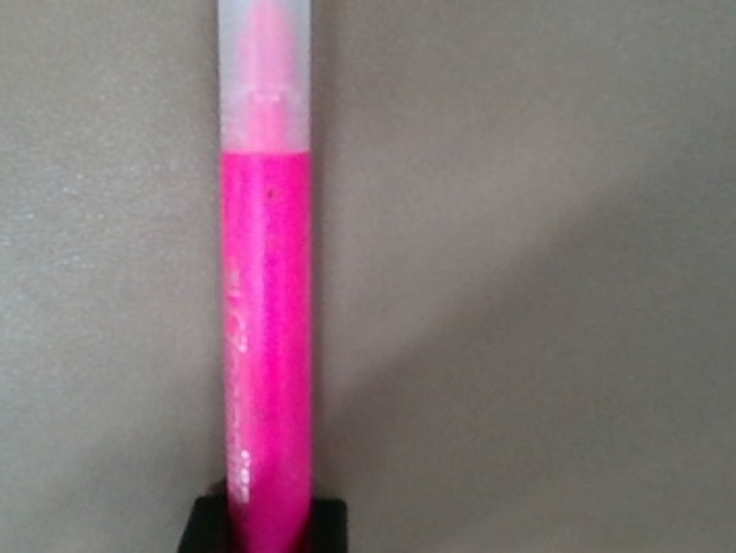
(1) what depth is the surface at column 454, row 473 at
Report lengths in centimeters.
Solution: approximately 15.8 centimetres
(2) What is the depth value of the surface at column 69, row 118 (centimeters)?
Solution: approximately 14.5 centimetres
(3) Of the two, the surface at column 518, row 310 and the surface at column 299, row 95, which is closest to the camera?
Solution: the surface at column 299, row 95
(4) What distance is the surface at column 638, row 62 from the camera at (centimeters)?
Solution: approximately 14.2 centimetres
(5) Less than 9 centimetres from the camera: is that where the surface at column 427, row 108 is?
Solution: no
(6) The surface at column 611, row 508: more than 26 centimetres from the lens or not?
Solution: no
